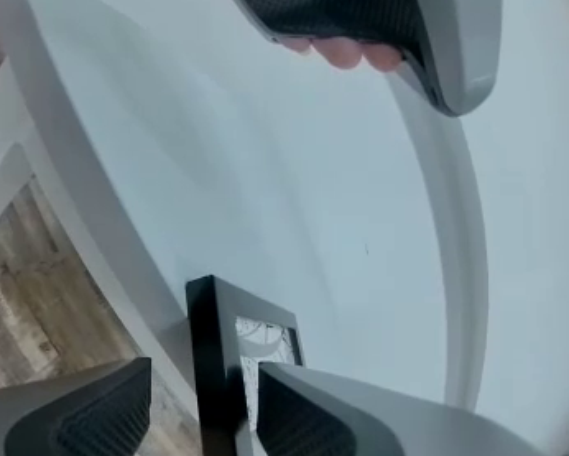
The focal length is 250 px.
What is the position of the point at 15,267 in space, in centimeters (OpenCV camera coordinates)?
(-75.8, 10.6, 43.4)

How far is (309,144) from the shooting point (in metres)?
1.03

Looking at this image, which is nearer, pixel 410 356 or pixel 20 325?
pixel 20 325

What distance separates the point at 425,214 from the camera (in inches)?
42.92

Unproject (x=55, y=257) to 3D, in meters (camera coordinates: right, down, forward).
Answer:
(-0.733, 0.089, 0.574)

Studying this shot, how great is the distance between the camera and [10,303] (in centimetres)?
38.6

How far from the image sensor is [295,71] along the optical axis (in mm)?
962

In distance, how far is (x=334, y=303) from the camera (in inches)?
46.86

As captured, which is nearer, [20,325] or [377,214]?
[20,325]

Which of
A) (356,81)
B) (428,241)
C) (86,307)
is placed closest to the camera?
(86,307)

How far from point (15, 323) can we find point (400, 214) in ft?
4.72

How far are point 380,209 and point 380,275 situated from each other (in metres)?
0.30

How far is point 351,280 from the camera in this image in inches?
45.84

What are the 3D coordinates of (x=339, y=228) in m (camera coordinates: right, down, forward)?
(0.239, -0.001, 1.110)

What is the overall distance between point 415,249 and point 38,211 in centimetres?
151.2

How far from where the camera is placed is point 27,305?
43.2 cm

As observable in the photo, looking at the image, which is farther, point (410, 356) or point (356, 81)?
point (410, 356)

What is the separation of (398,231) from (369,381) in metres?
0.86

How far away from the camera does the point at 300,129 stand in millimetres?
1018

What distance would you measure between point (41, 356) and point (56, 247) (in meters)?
0.37

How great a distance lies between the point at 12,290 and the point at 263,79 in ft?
3.86

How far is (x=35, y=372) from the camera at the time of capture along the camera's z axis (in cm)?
38.0

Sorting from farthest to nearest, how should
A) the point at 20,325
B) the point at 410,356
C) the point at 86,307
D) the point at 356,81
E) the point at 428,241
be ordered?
the point at 410,356
the point at 428,241
the point at 356,81
the point at 86,307
the point at 20,325
